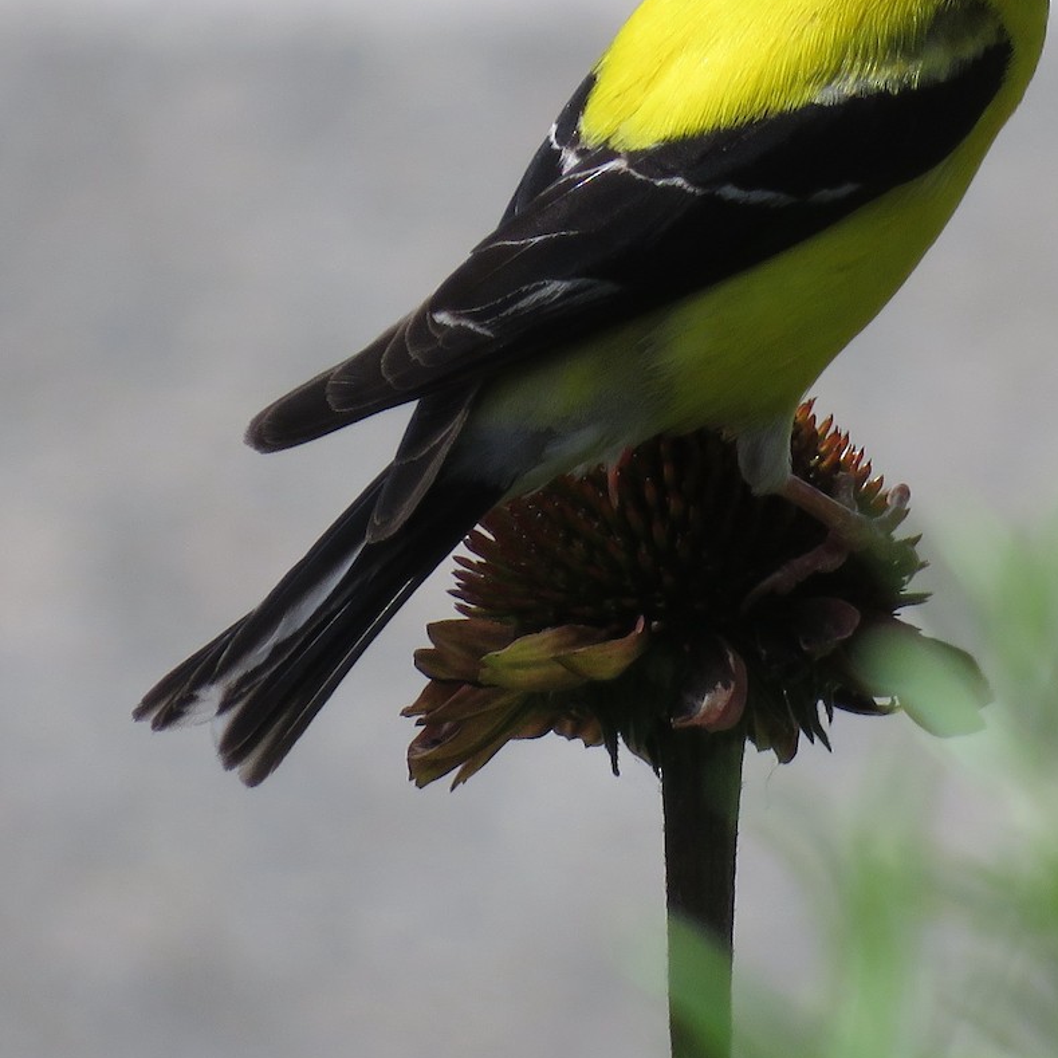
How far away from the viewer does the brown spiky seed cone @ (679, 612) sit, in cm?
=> 24.2 cm
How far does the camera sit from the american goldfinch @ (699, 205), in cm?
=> 26.9 cm
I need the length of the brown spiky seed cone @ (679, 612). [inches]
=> 1.6 in
